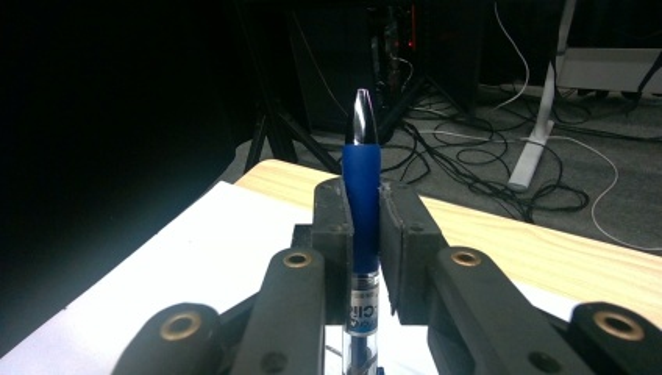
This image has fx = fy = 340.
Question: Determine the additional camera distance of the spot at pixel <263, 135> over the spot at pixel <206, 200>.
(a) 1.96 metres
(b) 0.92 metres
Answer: b

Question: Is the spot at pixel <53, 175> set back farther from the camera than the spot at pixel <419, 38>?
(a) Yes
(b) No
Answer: b

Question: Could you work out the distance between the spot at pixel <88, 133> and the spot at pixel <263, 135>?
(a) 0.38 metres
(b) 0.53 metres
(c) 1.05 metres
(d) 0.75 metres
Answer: d

